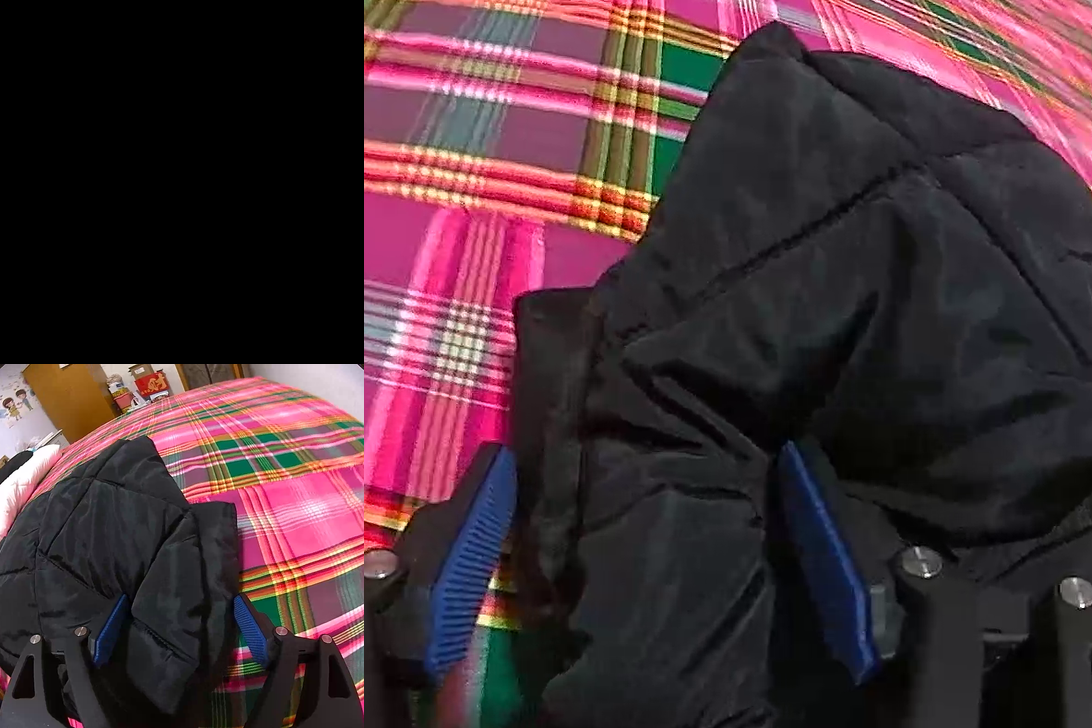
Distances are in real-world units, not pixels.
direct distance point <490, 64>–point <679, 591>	22.7 cm.
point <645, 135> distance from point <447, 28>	11.6 cm.
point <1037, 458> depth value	11.5 cm.
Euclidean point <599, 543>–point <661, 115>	19.0 cm.
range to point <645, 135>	22.1 cm.
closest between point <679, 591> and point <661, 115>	Point <679, 591>.
